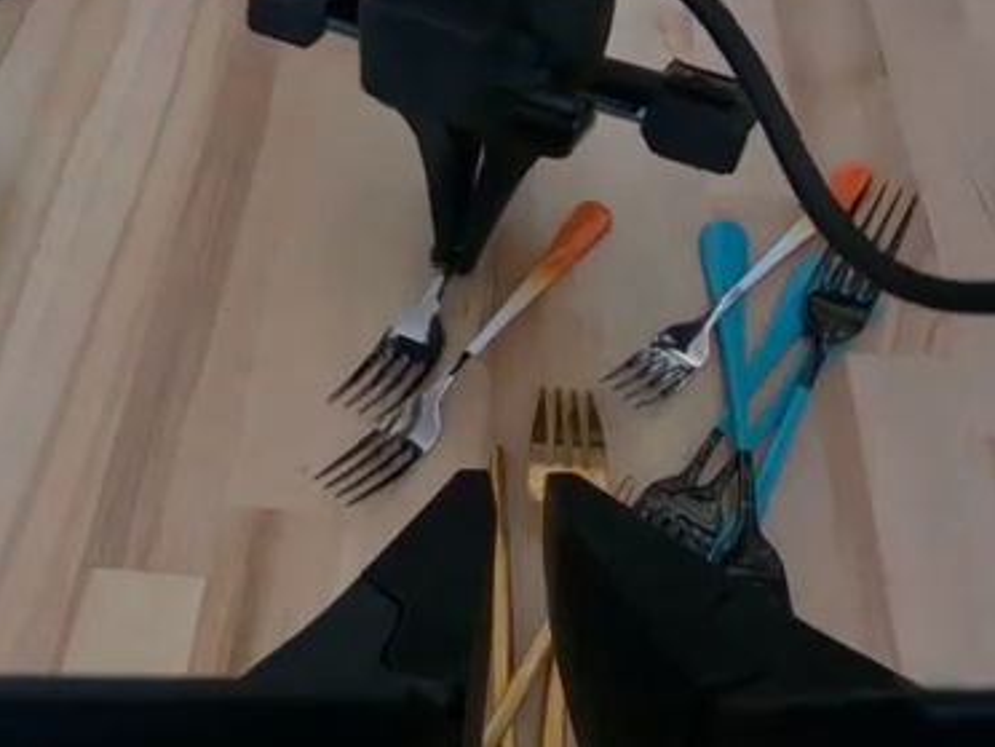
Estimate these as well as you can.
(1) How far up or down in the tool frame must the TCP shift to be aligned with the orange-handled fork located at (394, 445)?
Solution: down 0.081 m
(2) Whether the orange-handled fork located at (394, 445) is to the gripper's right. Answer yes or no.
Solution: no
